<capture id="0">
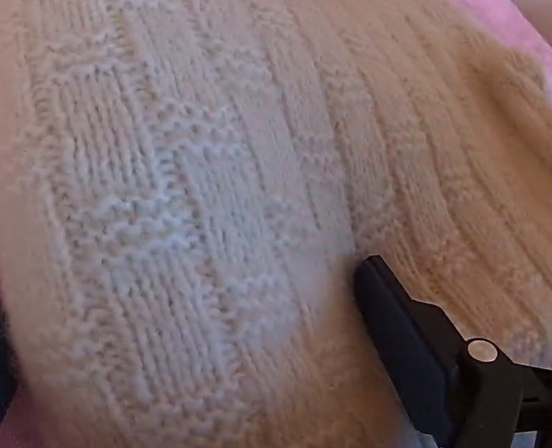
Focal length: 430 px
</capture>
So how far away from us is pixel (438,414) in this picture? 74 mm.
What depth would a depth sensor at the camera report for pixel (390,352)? 96 mm.
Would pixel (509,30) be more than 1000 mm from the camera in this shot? No.
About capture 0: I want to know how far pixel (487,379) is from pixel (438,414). 12 mm.
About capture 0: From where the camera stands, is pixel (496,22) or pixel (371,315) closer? Pixel (371,315).
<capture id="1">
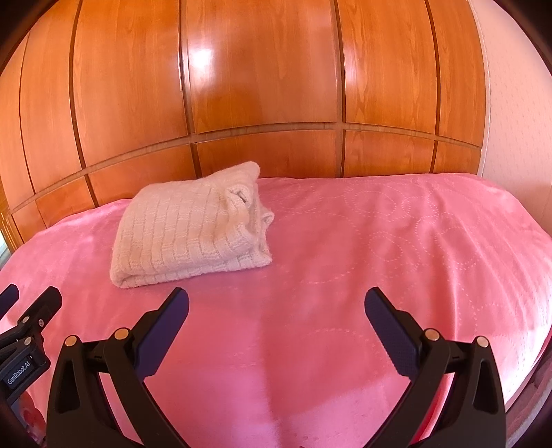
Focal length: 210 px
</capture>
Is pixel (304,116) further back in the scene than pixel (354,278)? Yes.
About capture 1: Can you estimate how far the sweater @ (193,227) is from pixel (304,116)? 408 mm.
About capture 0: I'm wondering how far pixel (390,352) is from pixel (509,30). 741 mm.
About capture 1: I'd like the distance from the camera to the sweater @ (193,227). 264 mm.
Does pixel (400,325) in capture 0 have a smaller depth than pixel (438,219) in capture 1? Yes.
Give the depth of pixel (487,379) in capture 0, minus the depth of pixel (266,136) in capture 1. -436 mm.
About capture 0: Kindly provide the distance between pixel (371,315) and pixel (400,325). 13 mm.
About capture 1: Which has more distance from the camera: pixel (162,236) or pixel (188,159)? Pixel (188,159).
